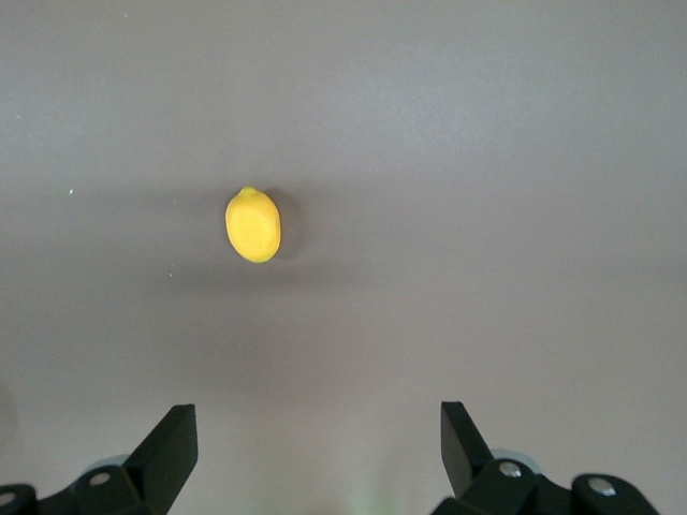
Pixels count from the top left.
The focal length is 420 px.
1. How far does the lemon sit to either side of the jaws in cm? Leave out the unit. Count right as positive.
-9.1
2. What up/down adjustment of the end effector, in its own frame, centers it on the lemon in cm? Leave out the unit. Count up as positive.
5.9
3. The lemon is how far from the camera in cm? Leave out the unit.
47.3
